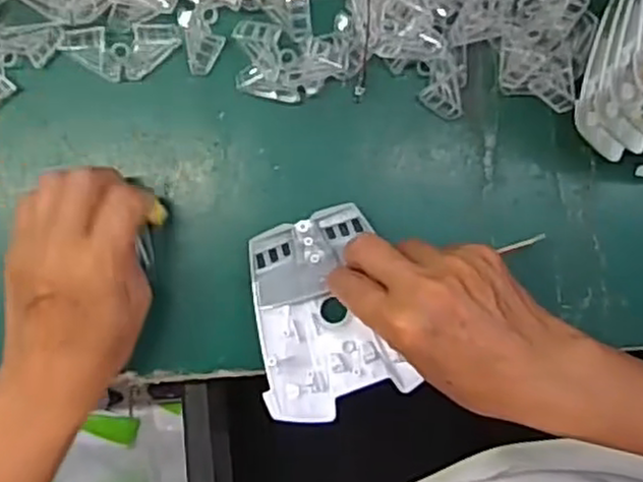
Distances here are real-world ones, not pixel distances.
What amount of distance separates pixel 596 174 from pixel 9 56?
35.3 cm

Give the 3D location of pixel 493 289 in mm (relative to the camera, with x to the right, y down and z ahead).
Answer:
(83, 23, 354)

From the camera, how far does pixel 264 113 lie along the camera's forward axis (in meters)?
0.437

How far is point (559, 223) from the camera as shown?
438 mm

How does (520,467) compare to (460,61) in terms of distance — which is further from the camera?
(520,467)

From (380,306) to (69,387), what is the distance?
16.7cm

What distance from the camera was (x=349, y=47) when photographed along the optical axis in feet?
1.406

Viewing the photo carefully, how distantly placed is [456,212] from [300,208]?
93 millimetres

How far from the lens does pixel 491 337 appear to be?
35.0 cm

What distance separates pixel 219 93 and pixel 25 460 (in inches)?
8.92

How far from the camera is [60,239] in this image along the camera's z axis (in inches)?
14.79

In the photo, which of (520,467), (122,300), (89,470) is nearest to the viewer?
(122,300)

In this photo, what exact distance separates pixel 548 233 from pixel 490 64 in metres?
0.106

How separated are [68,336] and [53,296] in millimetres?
22

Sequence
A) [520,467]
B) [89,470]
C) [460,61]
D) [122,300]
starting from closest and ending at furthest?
1. [122,300]
2. [460,61]
3. [520,467]
4. [89,470]

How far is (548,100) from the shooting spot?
0.421 m

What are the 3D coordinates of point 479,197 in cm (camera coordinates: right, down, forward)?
(9.4, -2.6, 43.7)

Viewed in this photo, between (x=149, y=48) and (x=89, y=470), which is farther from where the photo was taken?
(x=89, y=470)

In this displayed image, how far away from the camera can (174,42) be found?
0.434 m

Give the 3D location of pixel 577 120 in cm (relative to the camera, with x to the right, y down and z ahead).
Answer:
(14.6, -6.9, 41.7)

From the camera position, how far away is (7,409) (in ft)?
1.238

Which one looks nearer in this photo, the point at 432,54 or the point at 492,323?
the point at 492,323

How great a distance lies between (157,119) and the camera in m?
0.439
